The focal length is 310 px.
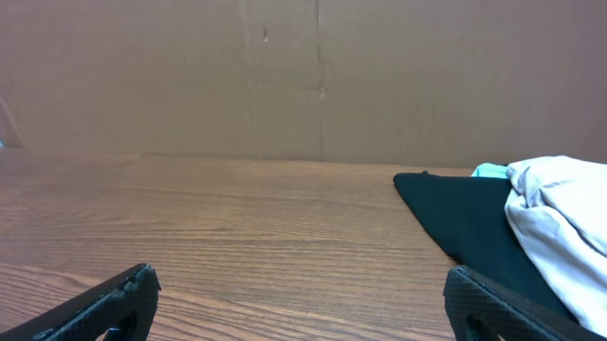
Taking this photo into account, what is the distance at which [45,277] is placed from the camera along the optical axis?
1.212 feet

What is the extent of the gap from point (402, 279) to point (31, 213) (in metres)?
0.591

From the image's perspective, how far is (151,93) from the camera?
2.206 feet

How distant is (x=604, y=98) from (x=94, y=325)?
28.58 inches

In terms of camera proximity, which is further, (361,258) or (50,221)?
(50,221)

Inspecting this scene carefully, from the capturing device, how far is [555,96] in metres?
0.524

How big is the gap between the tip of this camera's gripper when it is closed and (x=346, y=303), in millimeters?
248

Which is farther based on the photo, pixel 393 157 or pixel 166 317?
pixel 393 157

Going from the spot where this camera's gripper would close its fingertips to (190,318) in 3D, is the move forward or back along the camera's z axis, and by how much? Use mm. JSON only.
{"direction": "forward", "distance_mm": 213}

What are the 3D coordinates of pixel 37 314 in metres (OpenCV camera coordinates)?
(-0.276, 0.153, 0.320)

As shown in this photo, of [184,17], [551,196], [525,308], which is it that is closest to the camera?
[525,308]

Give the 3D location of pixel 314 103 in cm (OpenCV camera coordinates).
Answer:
(2.7, -13.0, 61.2)

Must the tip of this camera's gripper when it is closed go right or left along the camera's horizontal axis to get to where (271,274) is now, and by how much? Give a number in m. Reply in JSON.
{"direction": "left", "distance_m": 0.034}

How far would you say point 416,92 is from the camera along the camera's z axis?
565mm

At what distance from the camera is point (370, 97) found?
23.04 inches

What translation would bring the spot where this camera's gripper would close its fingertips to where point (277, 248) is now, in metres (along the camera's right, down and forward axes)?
(-0.030, 0.068, 0.305)

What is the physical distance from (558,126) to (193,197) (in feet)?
2.155

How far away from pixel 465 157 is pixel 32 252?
2.372ft

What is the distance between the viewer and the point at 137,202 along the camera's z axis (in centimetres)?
52.7

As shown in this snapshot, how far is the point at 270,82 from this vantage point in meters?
0.611

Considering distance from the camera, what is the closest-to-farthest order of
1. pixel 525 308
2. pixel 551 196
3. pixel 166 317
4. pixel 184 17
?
pixel 525 308, pixel 166 317, pixel 551 196, pixel 184 17

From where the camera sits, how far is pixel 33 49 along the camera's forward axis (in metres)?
0.684

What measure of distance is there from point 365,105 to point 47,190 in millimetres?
634

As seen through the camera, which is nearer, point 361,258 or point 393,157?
point 361,258

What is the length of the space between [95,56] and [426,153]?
729 millimetres

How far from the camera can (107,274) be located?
0.370m

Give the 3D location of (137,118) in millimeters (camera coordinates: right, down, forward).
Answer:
(-379, -117, 708)
